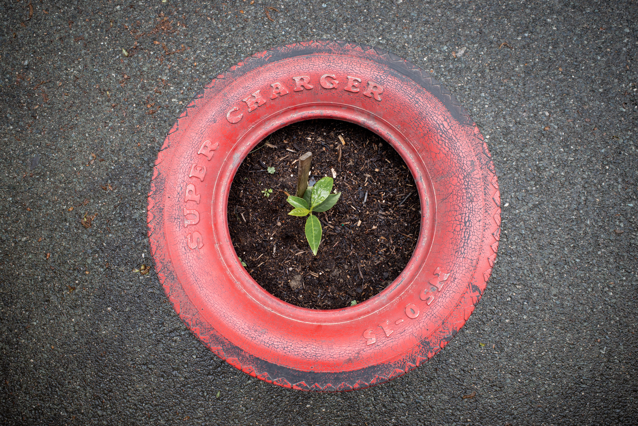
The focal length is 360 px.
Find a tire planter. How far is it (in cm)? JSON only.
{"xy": [369, 321], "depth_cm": 73.1}
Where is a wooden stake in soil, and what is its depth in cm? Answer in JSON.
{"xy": [303, 174], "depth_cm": 72.4}
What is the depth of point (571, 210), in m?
0.942
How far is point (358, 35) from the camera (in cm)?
93.4
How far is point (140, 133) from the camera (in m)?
0.940
